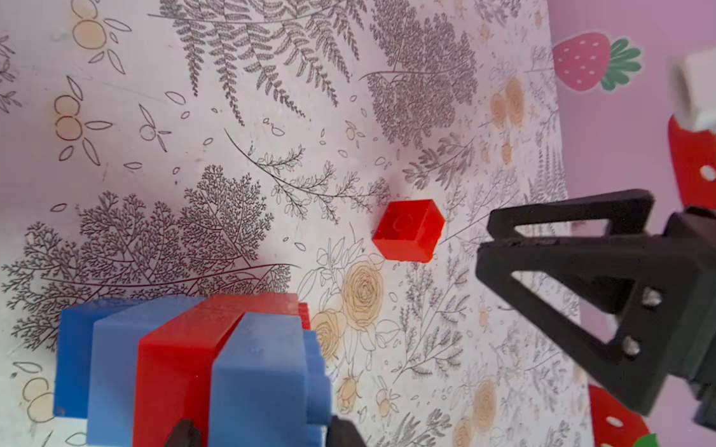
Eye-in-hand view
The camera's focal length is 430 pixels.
* **nearer of the point at (523, 151) and the point at (577, 130):** the point at (523, 151)
* **Euclidean distance the point at (577, 130) to the point at (406, 252):** 41.4 cm
* **deeper object, the point at (618, 308) vs the point at (406, 252):** the point at (406, 252)
* **the point at (422, 297) depth value:** 32.7 cm
* **the point at (322, 197) distance from lens:** 24.8 cm
